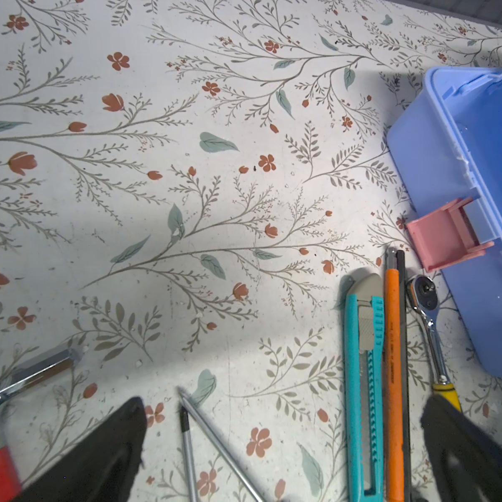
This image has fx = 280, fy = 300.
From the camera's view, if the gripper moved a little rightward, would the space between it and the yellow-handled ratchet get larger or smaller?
Smaller

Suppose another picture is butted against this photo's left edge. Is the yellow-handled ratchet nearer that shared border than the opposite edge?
No

